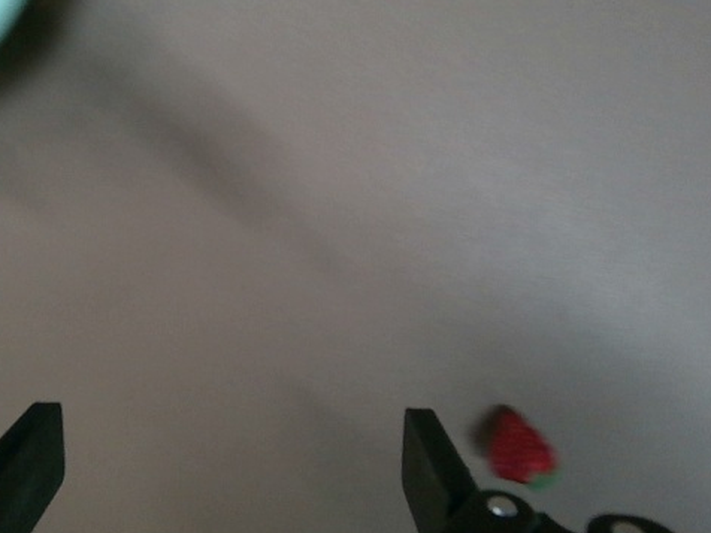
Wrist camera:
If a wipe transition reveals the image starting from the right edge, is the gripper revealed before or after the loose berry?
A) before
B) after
B
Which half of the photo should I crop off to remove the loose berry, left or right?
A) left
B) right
B
